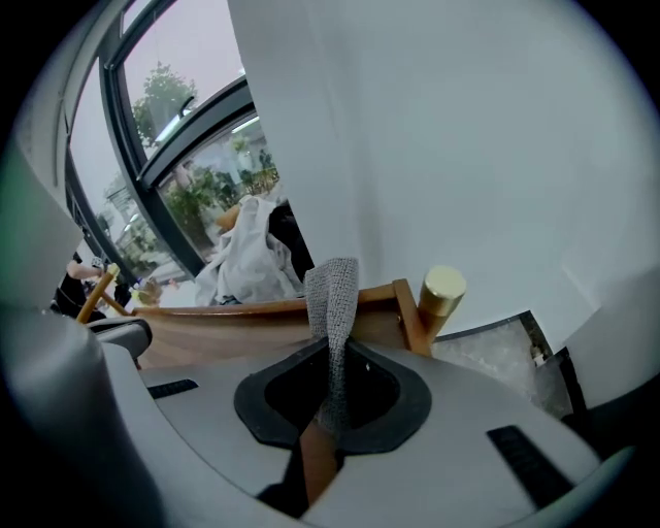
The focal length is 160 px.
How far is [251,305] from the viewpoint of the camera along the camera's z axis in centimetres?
14.2

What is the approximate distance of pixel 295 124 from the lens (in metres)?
0.163

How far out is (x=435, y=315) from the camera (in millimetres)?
81

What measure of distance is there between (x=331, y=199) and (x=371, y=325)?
7.72 inches

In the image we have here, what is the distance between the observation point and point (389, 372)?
0.061 metres

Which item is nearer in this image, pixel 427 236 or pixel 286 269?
pixel 427 236

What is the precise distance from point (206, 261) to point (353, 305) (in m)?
1.123

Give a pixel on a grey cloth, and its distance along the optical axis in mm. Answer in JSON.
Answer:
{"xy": [332, 300], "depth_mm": 107}

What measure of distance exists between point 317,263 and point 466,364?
0.805 meters

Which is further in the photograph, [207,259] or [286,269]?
[207,259]

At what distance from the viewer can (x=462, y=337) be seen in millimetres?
585

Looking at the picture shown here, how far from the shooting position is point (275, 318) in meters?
0.136

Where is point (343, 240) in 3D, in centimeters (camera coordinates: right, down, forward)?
(1.4, -4.0, 28.8)

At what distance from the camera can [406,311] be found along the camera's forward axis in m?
0.100

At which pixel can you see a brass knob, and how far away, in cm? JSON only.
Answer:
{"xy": [443, 286], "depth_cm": 7.2}

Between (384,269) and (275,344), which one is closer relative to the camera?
(275,344)

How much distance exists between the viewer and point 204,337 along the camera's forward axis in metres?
0.139

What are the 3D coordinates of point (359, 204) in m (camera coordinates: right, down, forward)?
(0.037, -0.093, 0.242)

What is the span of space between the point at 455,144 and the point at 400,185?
10.7cm
